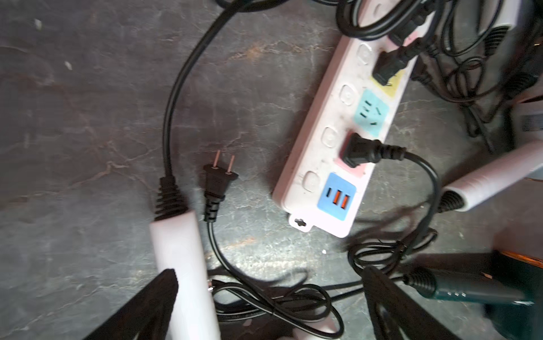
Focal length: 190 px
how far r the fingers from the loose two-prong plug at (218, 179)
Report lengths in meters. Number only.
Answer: 0.087
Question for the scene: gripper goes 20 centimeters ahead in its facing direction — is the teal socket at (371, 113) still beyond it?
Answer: no
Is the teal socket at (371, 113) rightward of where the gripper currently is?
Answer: yes
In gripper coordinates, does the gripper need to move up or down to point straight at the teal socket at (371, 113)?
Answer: up
